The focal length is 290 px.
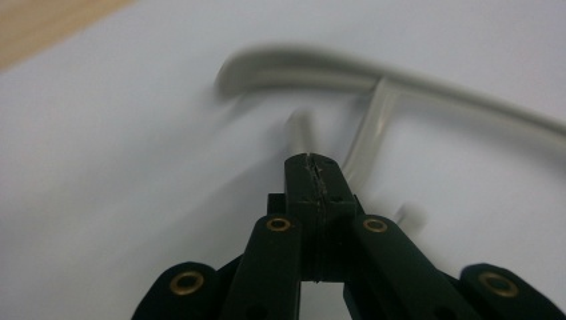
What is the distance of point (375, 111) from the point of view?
13.0cm

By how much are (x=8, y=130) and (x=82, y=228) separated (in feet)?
0.236

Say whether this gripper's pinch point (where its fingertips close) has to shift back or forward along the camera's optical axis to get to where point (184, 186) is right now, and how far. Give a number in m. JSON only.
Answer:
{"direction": "forward", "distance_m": 0.020}

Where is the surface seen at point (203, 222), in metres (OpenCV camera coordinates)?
(-0.035, 0.027, 0.128)

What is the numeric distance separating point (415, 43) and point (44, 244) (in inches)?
8.09

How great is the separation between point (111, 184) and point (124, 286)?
0.153ft

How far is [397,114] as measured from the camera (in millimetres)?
140

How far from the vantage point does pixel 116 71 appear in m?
0.157

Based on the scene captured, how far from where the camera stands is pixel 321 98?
5.45 inches

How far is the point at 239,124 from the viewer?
0.143 metres

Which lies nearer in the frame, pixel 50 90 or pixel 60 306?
pixel 60 306

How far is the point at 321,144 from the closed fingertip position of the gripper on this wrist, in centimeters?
2.0

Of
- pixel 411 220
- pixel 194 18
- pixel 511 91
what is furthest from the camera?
pixel 194 18

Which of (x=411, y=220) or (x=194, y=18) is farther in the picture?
(x=194, y=18)

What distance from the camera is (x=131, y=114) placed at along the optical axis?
0.148 meters

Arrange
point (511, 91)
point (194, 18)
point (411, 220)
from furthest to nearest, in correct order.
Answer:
point (194, 18)
point (511, 91)
point (411, 220)

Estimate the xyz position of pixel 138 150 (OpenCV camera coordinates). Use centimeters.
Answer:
(-7.1, -0.5, 14.1)

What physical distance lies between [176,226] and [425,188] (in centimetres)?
11.1

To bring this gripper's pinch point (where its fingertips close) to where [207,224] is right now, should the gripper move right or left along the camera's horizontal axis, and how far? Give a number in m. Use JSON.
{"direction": "left", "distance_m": 0.043}

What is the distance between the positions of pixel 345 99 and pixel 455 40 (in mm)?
73

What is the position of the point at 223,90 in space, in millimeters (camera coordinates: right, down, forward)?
(-31, -36, 150)

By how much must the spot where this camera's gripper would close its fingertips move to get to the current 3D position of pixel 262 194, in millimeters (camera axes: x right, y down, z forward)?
(-19, 8, 17)

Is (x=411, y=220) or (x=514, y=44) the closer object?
(x=411, y=220)

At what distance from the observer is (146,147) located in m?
0.142

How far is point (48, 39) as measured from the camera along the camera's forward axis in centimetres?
18.8

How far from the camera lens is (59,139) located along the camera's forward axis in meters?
0.146
